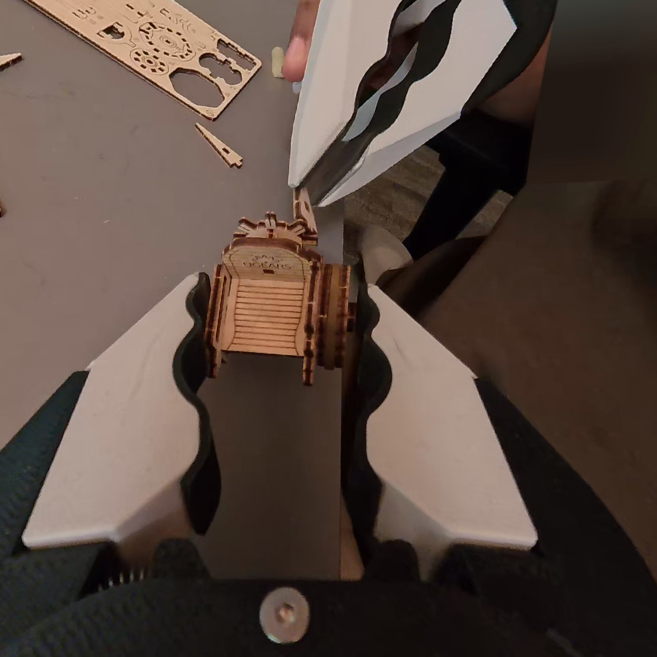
Question: what depth is the small wooden model assembly @ x=268, y=312 at
Answer: roughly 12.6 centimetres

Question: Find the distance between the small wooden model assembly @ x=268, y=312 and the point at x=105, y=234.
Answer: roughly 10.1 centimetres

Question: Give me the depth of the point at x=105, y=234.
Answer: roughly 17.7 centimetres

Question: I need the actual distance from the point at x=625, y=382 to the point at x=206, y=108, not the on-screen one.
Answer: roughly 25.6 centimetres

Question: How far off is the point at x=111, y=93 from whoever took this picture?
Answer: roughly 21.8 centimetres

Question: What depth would a depth sensor at the camera report for the point at x=94, y=427?
Answer: roughly 7.6 centimetres

Question: So which is further, the point at x=65, y=314 or the point at x=625, y=382?
Answer: the point at x=625, y=382

